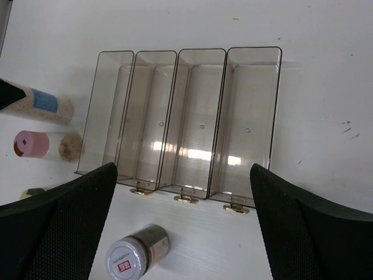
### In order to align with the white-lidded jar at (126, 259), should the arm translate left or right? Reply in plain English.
Horizontally, the white-lidded jar at (126, 259) is offset from the gripper to the left.

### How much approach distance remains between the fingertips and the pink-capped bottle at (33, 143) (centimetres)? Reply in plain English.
For the fingertips to be even with the pink-capped bottle at (33, 143), the arm must advance 15.7 cm.

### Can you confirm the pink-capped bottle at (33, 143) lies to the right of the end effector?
nope

